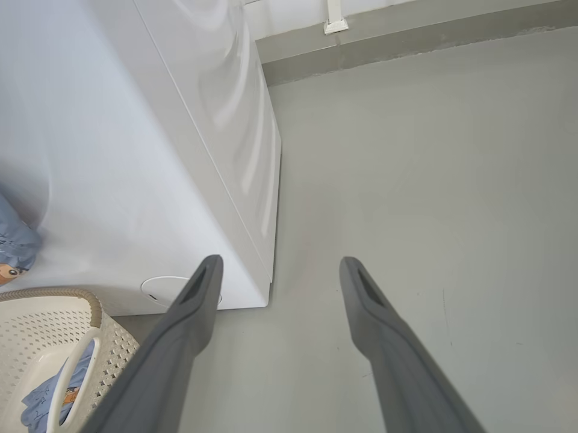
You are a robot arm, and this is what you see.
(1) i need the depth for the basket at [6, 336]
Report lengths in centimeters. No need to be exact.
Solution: 42 centimeters or so.
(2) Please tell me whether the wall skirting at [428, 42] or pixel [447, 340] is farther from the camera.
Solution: The wall skirting at [428, 42] lies farther out.
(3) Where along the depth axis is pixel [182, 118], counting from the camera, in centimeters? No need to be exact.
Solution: That's 22 centimeters.
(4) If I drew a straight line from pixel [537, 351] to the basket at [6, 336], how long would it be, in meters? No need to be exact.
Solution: Straight line: 0.72 meters.
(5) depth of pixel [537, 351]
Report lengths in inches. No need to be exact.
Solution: 13 inches from the camera.
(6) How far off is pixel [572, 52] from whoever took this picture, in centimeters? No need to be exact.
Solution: About 64 centimeters.
